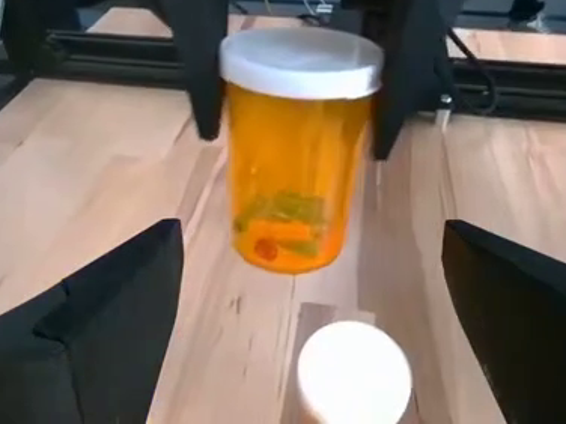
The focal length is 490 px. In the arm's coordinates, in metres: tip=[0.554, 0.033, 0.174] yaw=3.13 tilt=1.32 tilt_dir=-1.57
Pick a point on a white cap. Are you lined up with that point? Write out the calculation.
White cap: pixel (316, 63)
Where the gripper would land, going straight down: below the picture
Offset right in the picture ≈ 0.001 m
Offset up in the picture ≈ 0.037 m
Picture right, in the arm's axes = (cos(yaw), sin(yaw)) = (cos(3.13), sin(3.13)) = (-1.000, 0.012)
Picture up, in the arm's axes = (-sin(yaw), cos(yaw)) = (-0.012, -1.000)
Move = offset right × picture right + offset up × picture up = 0.001 × (-1.000, 0.012) + 0.037 × (-0.012, -1.000) = (-0.001, -0.037) m
New position = tip + move = (0.554, 0.033) + (-0.001, -0.037) = (0.553, -0.004) m
Distance to move = √((-0.001)² + (-0.037)²) = 0.037 m
Lined up (within 0.02 m)? 0.037 ≥ 0.02, so no
